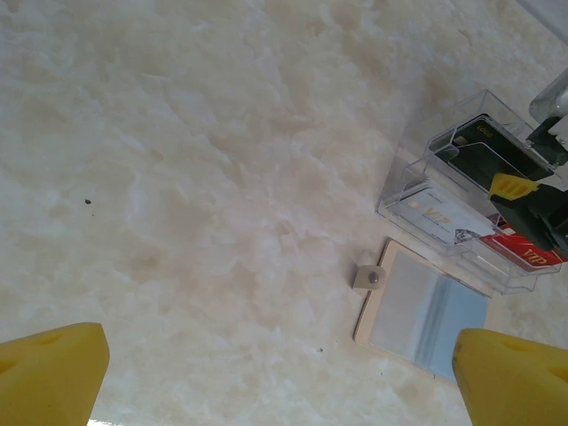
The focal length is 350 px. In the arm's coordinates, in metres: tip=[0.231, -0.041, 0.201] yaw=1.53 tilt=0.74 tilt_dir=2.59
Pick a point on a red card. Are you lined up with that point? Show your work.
Red card: at (528, 254)
Where the gripper would land, going straight down: (179, 299)
Gap right in the picture ≈ 0.342 m
Gap up in the picture ≈ 0.040 m
Picture right, in the arm's axes = (cos(yaw), sin(yaw)) = (cos(1.53), sin(1.53)) = (0.041, 0.999)
Picture up, in the arm's axes = (-sin(yaw), cos(yaw)) = (-0.999, 0.041)
Move = gap right × picture right + gap up × picture up = 0.342 × (0.041, 0.999) + 0.040 × (-0.999, 0.041) = (-0.026, 0.343) m
New position = tip + move = (0.231, -0.041) + (-0.026, 0.343) = (0.205, 0.302) m
Length of the move = √((-0.026)² + 0.343²) = 0.344 m
Lined up (within 0.02 m)? 0.344 ≥ 0.02, so no
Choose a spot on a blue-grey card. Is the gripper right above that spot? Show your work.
Blue-grey card: at (435, 320)
Where the gripper would land, going straight down: (179, 299)
Gap right in the picture ≈ 0.246 m
Gap up in the picture ≈ -0.026 m
Picture right, in the arm's axes = (cos(yaw), sin(yaw)) = (cos(1.53), sin(1.53)) = (0.041, 0.999)
Picture up, in the arm's axes = (-sin(yaw), cos(yaw)) = (-0.999, 0.041)
Move = gap right × picture right + gap up × picture up = 0.246 × (0.041, 0.999) + (-0.026) × (-0.999, 0.041) = (0.036, 0.245) m
New position = tip + move = (0.231, -0.041) + (0.036, 0.245) = (0.267, 0.204) m
Length of the move = √(0.036² + 0.245²) = 0.248 m
Lined up (within 0.02 m)? 0.248 ≥ 0.02, so no
